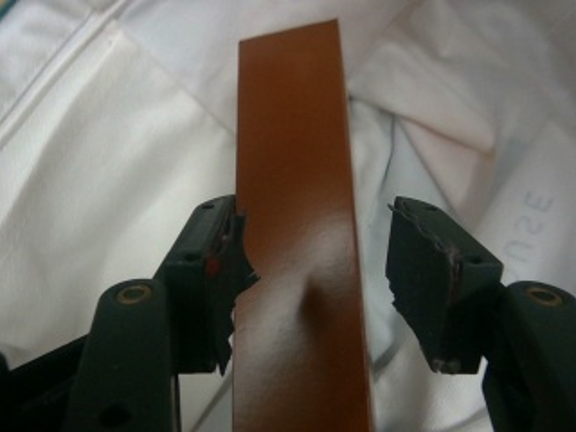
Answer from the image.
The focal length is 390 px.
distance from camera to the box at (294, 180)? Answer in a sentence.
The distance between the camera and the box at (294, 180) comes out to 16 centimeters.
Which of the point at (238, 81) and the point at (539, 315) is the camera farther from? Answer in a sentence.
Ranking the point at (238, 81) and the point at (539, 315) by depth, the farther comes out as the point at (238, 81).
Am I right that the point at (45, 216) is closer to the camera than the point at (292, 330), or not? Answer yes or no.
no
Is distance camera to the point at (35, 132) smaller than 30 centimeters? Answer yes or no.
yes
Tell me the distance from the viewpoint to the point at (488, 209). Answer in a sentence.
The picture puts the point at (488, 209) at a depth of 17 centimeters.
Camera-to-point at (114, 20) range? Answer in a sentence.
The point at (114, 20) is at a depth of 19 centimeters.
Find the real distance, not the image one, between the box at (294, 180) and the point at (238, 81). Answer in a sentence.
The point at (238, 81) lies at a distance from the box at (294, 180) of about 6 centimeters.
